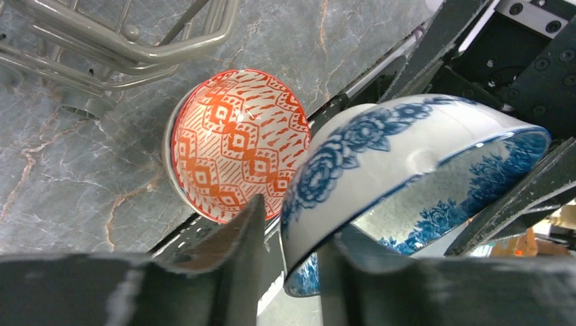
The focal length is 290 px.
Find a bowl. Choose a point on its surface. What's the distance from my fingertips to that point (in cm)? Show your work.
Where the fingertips would meet: at (288, 200), depth ≈ 14.9 cm
Bowl: at (418, 156), depth ≈ 8.0 cm
Forward = object depth - fingertip depth = 8.0 - 14.9 = -6.9 cm
Right of the fingertips ≈ 3.6 cm
Down from the fingertips ≈ -2.1 cm
Distance = sqrt(forward^2 + right^2 + down^2) = sqrt((-6.9)^2 + 3.6^2 + (-2.1)^2) = 8.1 cm
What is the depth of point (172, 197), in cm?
26.1
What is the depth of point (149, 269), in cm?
3.6
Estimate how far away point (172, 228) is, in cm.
26.0
